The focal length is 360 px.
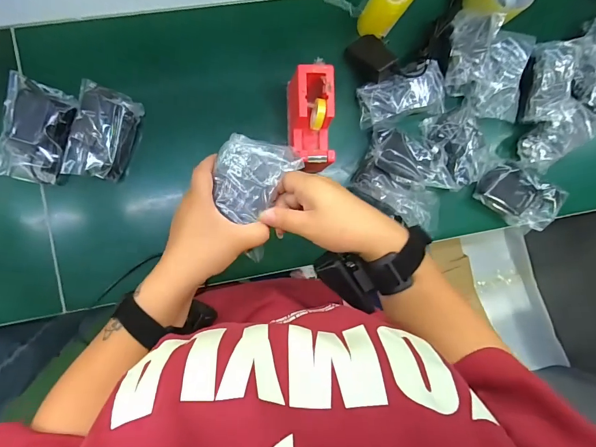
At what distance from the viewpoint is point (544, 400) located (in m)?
0.262

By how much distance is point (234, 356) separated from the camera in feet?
0.709

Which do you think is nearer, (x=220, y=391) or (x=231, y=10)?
(x=220, y=391)

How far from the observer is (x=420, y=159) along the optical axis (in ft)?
1.713

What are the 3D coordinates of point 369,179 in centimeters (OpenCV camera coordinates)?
(10.0, -6.3, 52.4)

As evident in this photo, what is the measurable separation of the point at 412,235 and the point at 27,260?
2.148 ft

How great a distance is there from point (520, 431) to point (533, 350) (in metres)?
0.998

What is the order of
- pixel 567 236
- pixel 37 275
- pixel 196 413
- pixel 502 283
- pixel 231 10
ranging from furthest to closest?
1. pixel 502 283
2. pixel 567 236
3. pixel 37 275
4. pixel 231 10
5. pixel 196 413

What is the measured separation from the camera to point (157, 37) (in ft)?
1.836

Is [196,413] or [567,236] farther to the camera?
[567,236]

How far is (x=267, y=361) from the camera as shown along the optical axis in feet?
0.721

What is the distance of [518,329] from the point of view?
3.551 ft

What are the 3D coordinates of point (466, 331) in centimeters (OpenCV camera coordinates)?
(13.9, 9.0, 30.9)

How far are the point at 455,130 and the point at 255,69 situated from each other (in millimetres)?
333

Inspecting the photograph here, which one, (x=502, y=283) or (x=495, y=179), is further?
(x=502, y=283)

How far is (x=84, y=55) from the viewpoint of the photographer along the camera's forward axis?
1.730 ft

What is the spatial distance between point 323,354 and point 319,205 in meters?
0.130

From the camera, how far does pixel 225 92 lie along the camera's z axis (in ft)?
2.046

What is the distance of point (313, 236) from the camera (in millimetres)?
321

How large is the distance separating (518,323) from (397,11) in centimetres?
95.7

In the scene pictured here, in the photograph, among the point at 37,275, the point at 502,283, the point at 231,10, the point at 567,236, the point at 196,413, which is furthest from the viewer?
the point at 502,283

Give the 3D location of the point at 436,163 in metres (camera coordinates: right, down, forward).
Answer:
(0.200, -0.088, 0.541)

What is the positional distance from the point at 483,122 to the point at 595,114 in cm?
15.5
